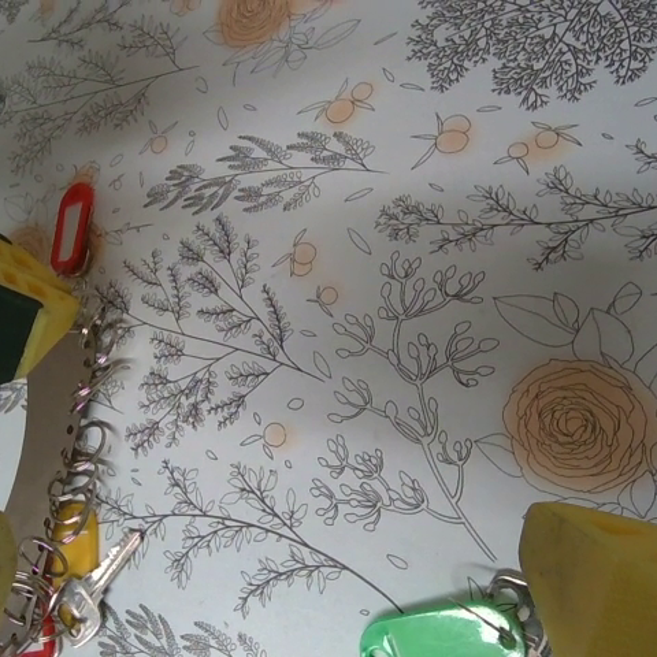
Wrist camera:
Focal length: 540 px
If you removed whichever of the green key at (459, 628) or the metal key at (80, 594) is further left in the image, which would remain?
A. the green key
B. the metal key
A.
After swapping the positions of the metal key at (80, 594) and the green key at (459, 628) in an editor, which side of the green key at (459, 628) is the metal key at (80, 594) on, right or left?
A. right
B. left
A.
